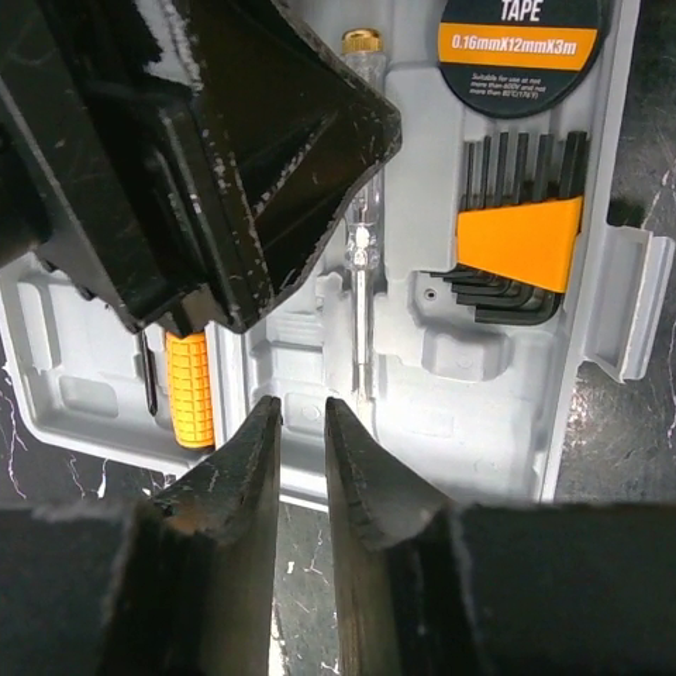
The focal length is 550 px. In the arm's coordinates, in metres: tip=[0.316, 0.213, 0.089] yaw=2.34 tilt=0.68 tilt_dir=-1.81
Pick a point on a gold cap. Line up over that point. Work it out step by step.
Gold cap: at (364, 38)
Spot straight below the gripper: (372, 350)
Error right in the image ≈ -0.003 m
Error up in the image ≈ 0.102 m
Image right, in the arm's axes = (cos(yaw), sin(yaw)) = (cos(2.34), sin(2.34)) = (-0.696, 0.718)
Image up, in the arm's axes = (-sin(yaw), cos(yaw)) = (-0.718, -0.696)
Move = error right · image right + error up · image up = -0.003 · (-0.696, 0.718) + 0.102 · (-0.718, -0.696) = (-0.071, -0.073) m
Goal = tip + move = (0.316, 0.213) + (-0.071, -0.073) = (0.245, 0.140) m
Length of the move = √((-0.071)² + (-0.073)²) = 0.102 m
Lined up before moving (within 0.02 m)? 0.102 ≥ 0.02, so no
